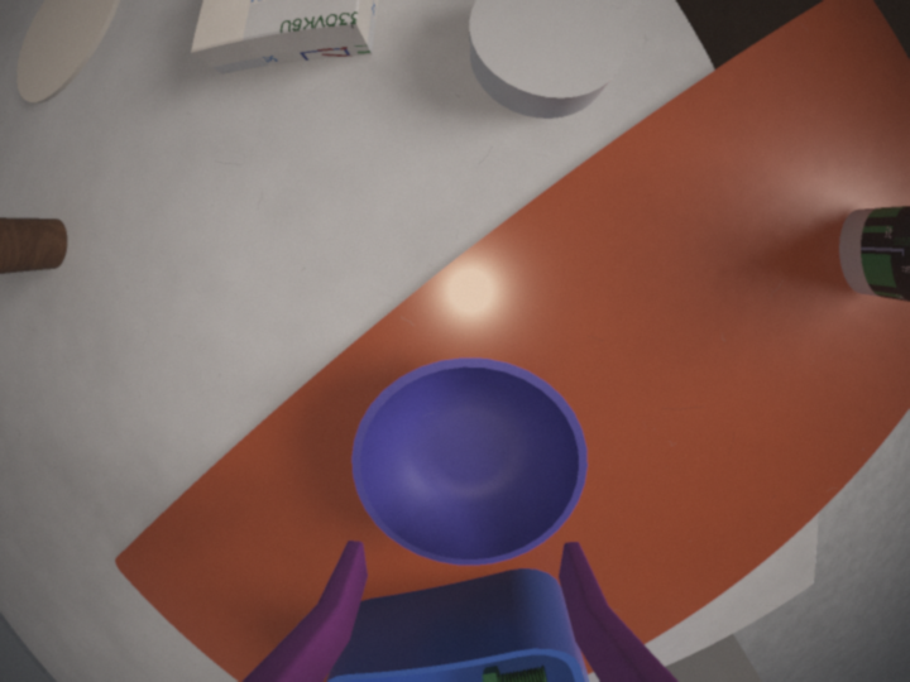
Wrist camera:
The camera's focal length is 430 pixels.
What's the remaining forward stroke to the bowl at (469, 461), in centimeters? 4.8 cm
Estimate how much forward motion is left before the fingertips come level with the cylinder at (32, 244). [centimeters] 3.5 cm
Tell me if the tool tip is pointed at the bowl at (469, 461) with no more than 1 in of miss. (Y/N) Y
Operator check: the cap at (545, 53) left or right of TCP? right
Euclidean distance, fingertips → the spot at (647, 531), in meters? 0.104 m
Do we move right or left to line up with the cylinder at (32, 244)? left
